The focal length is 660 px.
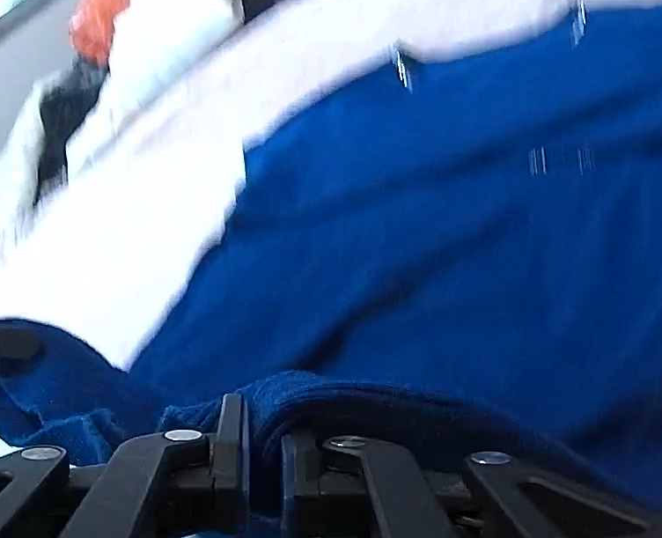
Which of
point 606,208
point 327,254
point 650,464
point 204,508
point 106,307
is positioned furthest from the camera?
point 106,307

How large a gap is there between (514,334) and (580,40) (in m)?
0.275

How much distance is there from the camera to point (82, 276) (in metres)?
0.682

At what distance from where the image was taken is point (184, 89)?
3.433ft

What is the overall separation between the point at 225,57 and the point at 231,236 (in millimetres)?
619

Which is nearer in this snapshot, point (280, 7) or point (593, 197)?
point (593, 197)

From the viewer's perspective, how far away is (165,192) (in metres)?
0.725

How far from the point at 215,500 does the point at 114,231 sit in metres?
0.678

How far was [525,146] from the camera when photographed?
39.1cm

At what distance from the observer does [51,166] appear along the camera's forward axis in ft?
4.251

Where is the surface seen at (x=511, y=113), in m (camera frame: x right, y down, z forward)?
(0.123, -0.104, 0.423)

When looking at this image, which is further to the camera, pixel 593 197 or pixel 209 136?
pixel 209 136

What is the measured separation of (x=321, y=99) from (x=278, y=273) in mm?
223

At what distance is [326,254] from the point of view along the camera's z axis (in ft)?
1.396

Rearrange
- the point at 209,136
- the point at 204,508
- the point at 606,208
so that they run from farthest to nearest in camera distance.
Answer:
1. the point at 209,136
2. the point at 606,208
3. the point at 204,508

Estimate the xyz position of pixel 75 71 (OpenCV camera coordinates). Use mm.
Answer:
(-586, -459, 1390)

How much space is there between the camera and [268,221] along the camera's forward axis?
1.677 feet

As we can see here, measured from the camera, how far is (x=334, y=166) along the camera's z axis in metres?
0.511

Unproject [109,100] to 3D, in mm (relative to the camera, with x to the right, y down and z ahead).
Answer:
(-430, -330, 1204)

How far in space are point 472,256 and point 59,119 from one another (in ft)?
4.085

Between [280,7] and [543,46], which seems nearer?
[543,46]

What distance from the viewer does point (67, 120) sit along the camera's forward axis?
1342 mm

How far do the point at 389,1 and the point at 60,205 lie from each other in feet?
1.926
